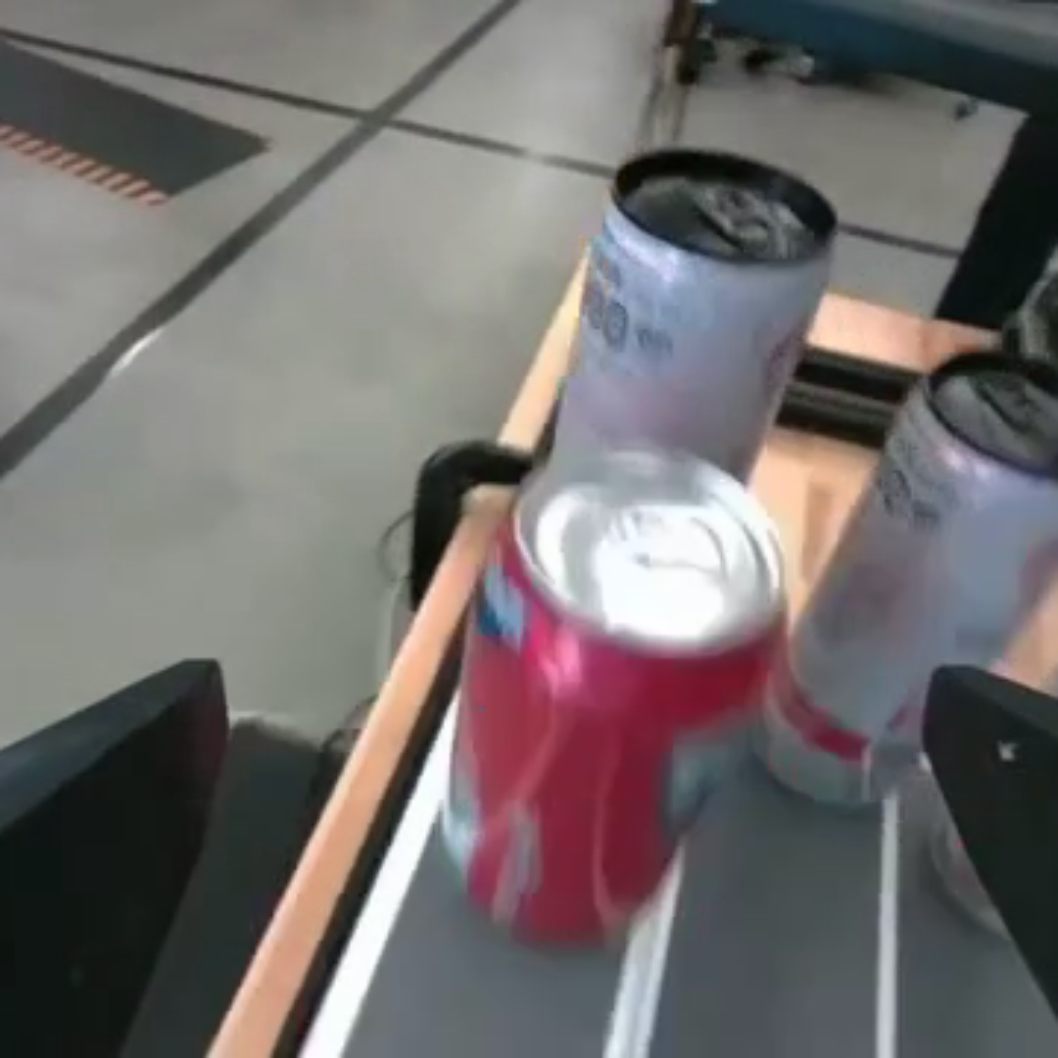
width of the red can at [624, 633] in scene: 2.4 inches
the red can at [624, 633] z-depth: 6.7 inches
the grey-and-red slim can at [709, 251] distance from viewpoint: 8.2 inches
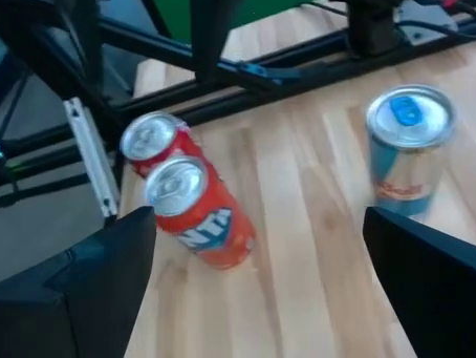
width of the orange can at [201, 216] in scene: 2.2 inches
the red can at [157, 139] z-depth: 11.9 inches
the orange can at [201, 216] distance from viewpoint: 10.3 inches
